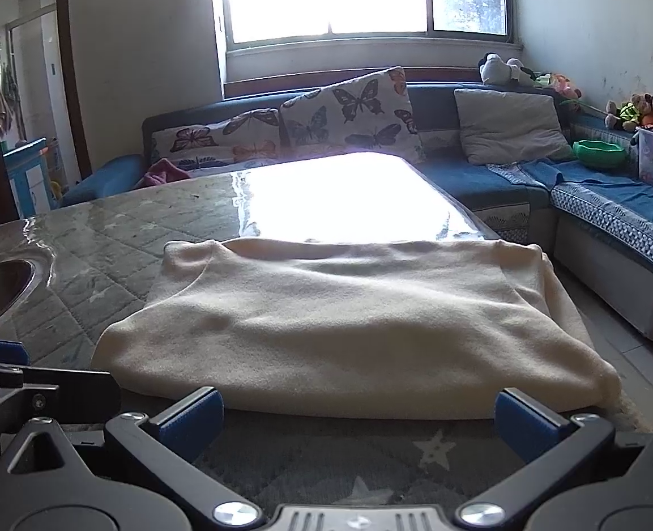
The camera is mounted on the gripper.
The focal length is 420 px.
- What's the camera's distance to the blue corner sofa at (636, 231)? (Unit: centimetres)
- 108.2 cm
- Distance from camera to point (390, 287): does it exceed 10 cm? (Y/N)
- Y
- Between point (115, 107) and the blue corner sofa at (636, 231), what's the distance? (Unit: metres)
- 2.309 m
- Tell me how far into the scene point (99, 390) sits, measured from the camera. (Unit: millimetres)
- 128 mm
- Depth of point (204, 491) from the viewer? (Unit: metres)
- 0.062 m
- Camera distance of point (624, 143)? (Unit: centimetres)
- 155.5 cm
